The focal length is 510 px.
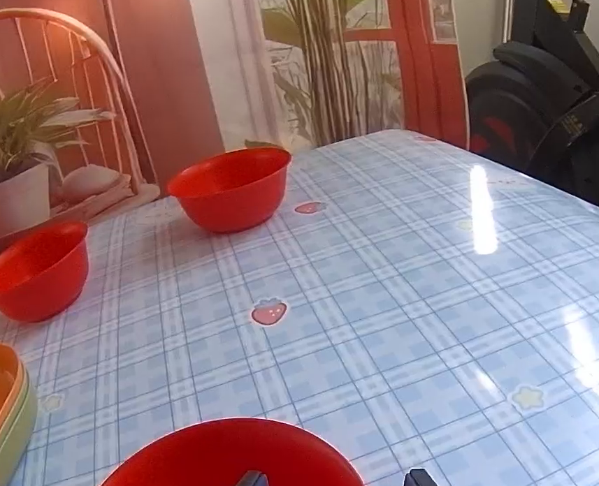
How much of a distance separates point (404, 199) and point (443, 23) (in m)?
0.455

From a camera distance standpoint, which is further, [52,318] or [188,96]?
[188,96]

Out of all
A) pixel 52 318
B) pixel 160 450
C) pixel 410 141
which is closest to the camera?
pixel 160 450

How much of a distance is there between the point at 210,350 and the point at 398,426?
14.2 cm

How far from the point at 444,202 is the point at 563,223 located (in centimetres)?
10.8

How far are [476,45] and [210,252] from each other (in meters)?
0.902

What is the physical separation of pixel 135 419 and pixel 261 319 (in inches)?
4.34

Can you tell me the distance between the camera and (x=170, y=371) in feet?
1.067

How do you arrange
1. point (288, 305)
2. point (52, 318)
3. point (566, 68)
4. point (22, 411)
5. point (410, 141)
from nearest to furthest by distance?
point (22, 411) < point (288, 305) < point (52, 318) < point (410, 141) < point (566, 68)

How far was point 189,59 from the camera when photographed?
72.5cm

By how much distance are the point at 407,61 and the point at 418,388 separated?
2.122ft

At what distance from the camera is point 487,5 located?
108.1 cm

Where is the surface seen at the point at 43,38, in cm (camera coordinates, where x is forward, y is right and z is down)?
(64.1, -35.8, -30.9)

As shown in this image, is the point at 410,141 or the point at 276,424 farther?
the point at 410,141

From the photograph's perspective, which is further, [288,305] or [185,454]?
[288,305]

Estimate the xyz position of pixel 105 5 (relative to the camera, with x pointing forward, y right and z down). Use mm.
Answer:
(649, -271, -347)

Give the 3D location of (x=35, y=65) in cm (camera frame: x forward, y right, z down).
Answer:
(65.4, -37.4, -27.2)

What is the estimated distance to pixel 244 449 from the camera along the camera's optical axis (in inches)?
7.74

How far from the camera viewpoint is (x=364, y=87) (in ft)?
2.626

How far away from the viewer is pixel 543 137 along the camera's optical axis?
79.8 cm

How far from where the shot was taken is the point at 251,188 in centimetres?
44.4

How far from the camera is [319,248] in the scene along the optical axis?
1.396ft

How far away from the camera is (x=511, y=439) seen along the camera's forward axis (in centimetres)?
22.6
